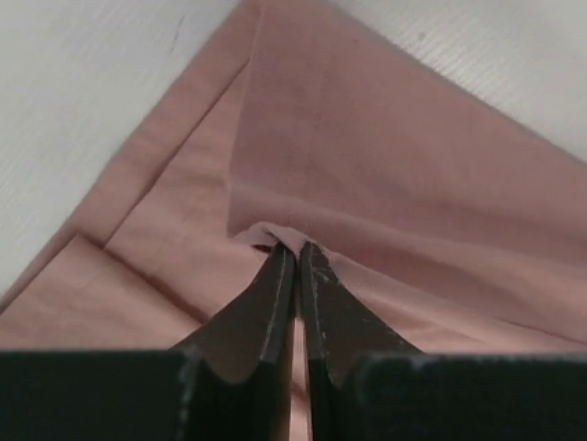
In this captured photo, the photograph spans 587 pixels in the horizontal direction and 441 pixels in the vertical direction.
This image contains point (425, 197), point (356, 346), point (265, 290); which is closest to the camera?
point (356, 346)

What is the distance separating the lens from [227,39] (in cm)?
19.7

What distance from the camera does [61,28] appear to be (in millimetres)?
200

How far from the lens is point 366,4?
7.42 inches

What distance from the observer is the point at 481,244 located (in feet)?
0.743

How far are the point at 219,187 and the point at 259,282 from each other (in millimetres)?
118

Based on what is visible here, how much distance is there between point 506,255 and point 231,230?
11.6cm

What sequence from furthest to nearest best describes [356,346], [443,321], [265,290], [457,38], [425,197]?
[443,321] → [425,197] → [457,38] → [265,290] → [356,346]

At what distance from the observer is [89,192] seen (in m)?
0.231

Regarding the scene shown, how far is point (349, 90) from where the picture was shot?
0.668 ft

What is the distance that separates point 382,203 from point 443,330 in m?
0.072

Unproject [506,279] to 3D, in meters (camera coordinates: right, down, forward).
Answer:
(0.091, 0.025, 0.235)

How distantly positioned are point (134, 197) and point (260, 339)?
0.162 m

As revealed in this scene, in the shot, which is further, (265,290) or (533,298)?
(533,298)

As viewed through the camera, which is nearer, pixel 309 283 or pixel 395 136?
pixel 309 283

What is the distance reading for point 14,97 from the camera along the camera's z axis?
0.214 m

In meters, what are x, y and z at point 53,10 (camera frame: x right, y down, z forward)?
(-0.089, -0.077, 0.197)

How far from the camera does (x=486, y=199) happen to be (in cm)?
21.9

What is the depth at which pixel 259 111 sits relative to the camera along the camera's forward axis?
0.206m

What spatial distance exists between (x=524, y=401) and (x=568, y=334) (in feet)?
0.824

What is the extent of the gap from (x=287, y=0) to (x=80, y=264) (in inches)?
5.67

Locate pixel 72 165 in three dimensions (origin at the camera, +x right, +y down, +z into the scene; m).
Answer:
(-0.092, -0.023, 0.226)
